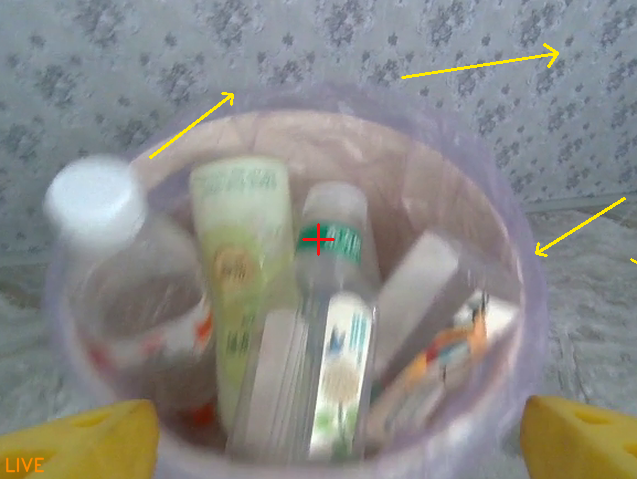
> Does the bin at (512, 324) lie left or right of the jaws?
Right, no doubt.
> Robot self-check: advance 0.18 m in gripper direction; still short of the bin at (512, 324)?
no
